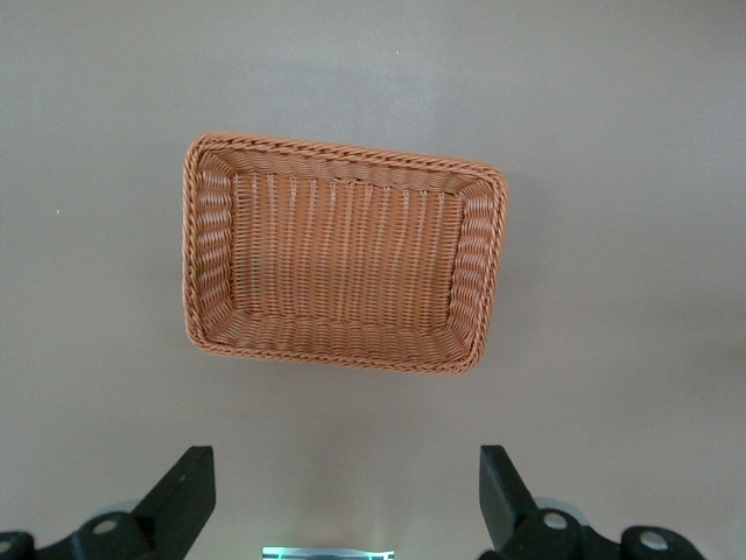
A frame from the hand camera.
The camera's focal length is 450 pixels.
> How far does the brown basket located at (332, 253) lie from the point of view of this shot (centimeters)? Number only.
54.6
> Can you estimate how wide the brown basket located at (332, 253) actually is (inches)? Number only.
9.5
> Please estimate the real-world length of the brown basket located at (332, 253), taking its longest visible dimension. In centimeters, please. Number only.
34.0
